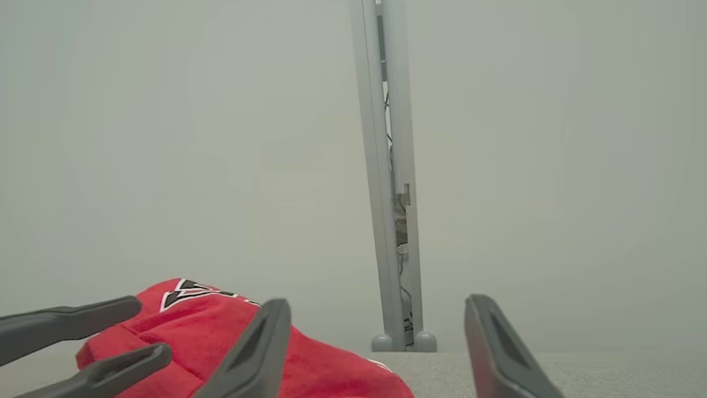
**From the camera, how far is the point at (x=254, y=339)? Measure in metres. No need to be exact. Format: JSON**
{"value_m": 0.09}

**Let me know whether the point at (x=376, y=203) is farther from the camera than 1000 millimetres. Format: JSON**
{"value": false}

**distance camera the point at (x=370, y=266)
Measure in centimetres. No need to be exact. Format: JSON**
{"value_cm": 72}

